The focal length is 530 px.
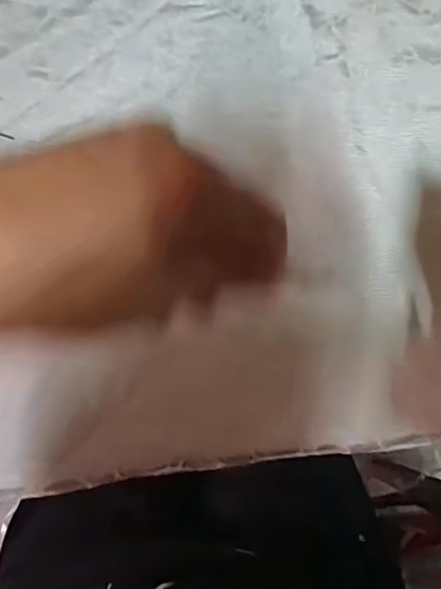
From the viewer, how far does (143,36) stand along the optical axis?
1.386 feet

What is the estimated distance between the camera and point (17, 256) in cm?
15.5

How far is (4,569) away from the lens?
54.9 centimetres

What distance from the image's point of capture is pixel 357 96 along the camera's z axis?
40.9 cm

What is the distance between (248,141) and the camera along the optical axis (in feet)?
1.303

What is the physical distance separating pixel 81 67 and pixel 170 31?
0.078 metres

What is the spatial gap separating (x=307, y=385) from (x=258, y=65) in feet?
0.842

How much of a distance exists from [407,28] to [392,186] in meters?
0.154

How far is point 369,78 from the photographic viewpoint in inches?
16.18

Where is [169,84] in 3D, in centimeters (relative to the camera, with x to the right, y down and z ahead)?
(-4.0, -16.8, 41.3)

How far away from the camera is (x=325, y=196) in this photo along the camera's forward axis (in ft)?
1.254

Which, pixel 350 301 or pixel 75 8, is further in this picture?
pixel 75 8

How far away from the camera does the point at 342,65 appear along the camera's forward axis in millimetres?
413

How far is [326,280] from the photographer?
350 millimetres

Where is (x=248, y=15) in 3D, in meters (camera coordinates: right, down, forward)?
(0.024, -0.236, 0.425)

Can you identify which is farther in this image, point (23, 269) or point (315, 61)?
point (315, 61)

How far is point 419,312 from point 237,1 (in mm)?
297

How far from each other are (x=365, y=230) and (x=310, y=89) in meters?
0.128

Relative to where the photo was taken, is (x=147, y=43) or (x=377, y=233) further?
(x=147, y=43)

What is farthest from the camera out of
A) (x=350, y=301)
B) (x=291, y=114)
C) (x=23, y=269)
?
(x=291, y=114)

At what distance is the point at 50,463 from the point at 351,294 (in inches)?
8.23

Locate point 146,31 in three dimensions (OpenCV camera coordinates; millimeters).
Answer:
(-61, -218, 425)

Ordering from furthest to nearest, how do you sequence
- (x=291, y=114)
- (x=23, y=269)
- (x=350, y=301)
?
(x=291, y=114) > (x=350, y=301) > (x=23, y=269)
